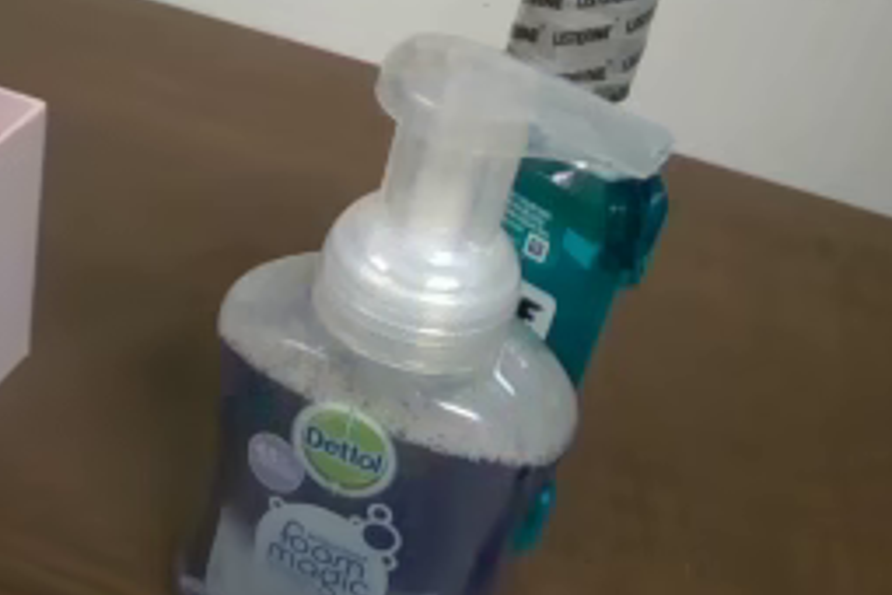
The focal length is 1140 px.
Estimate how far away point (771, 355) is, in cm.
46.8
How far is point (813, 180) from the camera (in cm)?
62.0
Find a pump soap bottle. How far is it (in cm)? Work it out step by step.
Position in the image: (397, 393)
Edge pixels: (226, 304), (573, 436)
Apparent size = √((573 - 226)² + (436 - 304)²) = 371 px
True size ≈ 8.1 cm
Distance = focal length · true size / apparent size = 1140 · 8.1 / 371 = 24.9 cm
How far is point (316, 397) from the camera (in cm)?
24.0
